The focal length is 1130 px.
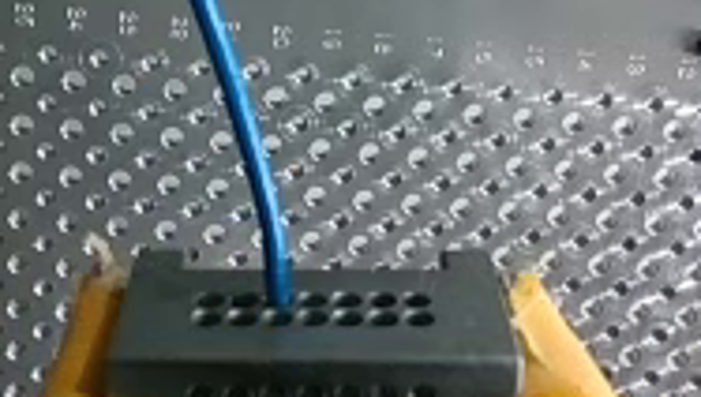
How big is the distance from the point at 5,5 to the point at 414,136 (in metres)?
0.168

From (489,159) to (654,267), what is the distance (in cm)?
8.6

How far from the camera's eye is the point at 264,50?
43.7 cm

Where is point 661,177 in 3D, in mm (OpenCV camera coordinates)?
(126, -9, 467)

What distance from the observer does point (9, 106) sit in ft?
1.438

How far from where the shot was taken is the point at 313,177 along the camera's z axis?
45.6cm

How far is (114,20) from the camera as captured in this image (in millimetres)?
430

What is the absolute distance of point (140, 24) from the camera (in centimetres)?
43.1

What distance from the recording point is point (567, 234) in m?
0.471

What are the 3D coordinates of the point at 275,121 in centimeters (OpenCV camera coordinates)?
(-3.0, -3.1, 44.7)

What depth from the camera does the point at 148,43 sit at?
0.434 meters

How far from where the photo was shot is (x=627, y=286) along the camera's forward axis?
0.482 m

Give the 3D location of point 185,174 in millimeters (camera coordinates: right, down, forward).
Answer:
(-67, -10, 452)

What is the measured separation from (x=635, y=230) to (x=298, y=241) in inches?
5.46

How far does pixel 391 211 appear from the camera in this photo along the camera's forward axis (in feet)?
1.519

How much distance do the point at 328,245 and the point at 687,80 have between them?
15.7 cm

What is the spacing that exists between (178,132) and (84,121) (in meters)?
0.037

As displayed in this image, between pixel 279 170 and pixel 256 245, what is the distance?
34mm

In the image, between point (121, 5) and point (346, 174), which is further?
point (346, 174)

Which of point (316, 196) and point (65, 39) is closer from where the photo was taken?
point (65, 39)

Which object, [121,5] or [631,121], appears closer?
[121,5]
